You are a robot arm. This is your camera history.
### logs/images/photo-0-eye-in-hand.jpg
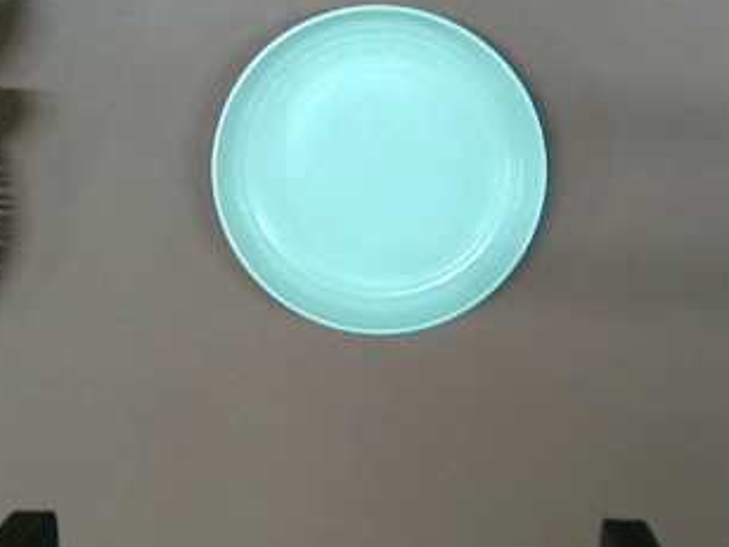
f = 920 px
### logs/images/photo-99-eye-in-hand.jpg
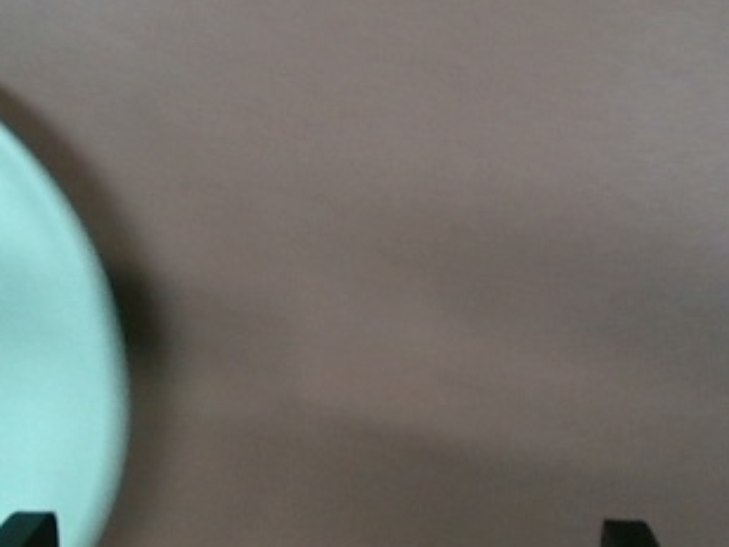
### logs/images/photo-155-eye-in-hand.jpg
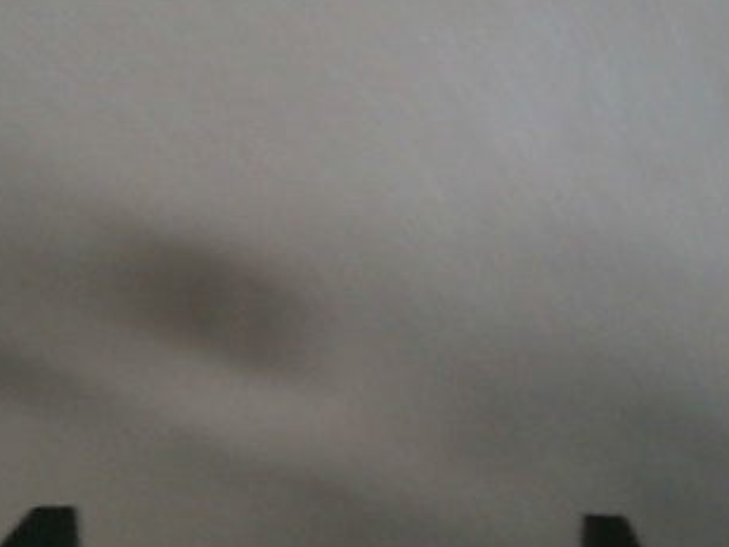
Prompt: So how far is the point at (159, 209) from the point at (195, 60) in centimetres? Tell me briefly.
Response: Close to 3.4 cm.

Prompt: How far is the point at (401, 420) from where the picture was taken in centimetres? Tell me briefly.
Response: I'd say 23.5 cm.

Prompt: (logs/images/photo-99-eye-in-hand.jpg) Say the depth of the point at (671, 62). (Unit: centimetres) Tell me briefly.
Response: About 25.7 cm from the camera.

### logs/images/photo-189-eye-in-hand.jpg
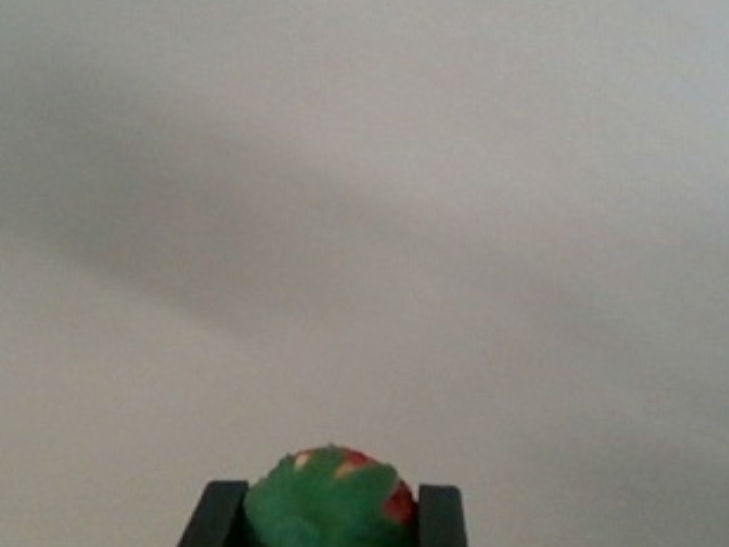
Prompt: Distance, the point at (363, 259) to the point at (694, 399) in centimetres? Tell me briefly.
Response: About 10.5 cm.

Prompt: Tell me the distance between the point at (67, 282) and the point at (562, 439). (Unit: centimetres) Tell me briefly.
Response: roughly 15.3 cm

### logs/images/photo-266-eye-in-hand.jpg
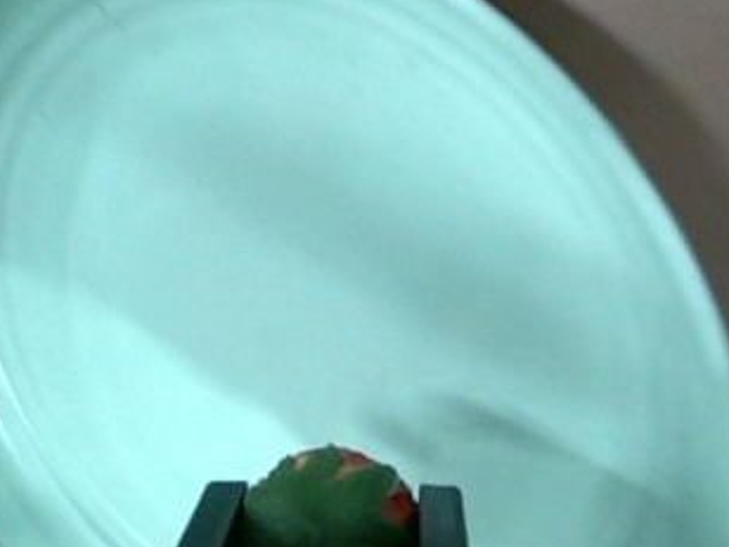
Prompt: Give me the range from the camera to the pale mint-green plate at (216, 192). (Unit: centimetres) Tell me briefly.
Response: The camera is 18.9 cm from the pale mint-green plate at (216, 192).

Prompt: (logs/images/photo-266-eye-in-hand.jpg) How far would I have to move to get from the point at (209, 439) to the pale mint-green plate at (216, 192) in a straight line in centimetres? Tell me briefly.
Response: I get 6.3 cm.

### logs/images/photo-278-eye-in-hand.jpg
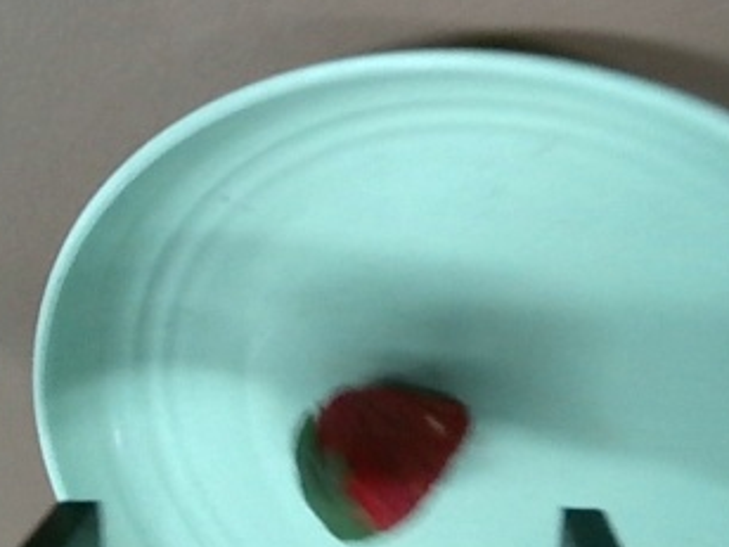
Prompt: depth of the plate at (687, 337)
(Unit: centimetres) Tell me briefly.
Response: Maybe 17.8 cm.

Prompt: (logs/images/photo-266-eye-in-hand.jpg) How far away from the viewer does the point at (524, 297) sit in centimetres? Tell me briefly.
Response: Its depth is about 16.6 cm.

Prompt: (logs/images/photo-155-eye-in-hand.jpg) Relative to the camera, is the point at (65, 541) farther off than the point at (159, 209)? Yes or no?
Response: no

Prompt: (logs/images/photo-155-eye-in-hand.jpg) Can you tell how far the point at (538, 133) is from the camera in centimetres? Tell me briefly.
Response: That's 22.0 cm.

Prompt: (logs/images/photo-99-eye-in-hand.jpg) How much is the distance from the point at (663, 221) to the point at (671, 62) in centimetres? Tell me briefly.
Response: Roughly 4.6 cm in a straight line.

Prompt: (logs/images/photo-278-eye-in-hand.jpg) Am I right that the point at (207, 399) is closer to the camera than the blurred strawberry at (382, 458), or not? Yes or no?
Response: no

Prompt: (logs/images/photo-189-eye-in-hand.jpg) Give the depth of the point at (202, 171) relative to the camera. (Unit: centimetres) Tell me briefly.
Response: Roughly 25.9 cm.

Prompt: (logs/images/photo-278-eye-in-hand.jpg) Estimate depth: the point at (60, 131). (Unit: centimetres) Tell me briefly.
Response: Approximately 20.5 cm.

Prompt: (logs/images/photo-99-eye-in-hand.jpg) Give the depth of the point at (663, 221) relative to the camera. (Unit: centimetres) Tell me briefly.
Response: Close to 26.6 cm.

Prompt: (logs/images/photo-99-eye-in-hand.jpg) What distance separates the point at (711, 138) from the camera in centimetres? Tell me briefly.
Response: It's 26.1 cm away.

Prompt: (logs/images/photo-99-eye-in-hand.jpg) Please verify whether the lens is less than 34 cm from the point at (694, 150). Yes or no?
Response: yes

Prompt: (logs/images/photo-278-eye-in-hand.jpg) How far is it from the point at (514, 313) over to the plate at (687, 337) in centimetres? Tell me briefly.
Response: That's roughly 3.4 cm.

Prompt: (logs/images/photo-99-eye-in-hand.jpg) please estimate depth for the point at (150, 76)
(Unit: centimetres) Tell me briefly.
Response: About 25.4 cm.

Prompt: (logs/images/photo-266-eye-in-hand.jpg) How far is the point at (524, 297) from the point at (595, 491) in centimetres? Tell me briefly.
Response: roughly 4.0 cm

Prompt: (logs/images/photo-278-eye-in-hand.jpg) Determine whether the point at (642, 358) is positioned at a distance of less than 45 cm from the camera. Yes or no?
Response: yes

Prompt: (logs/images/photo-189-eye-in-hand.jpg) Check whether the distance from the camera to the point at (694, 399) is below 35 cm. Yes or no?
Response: yes

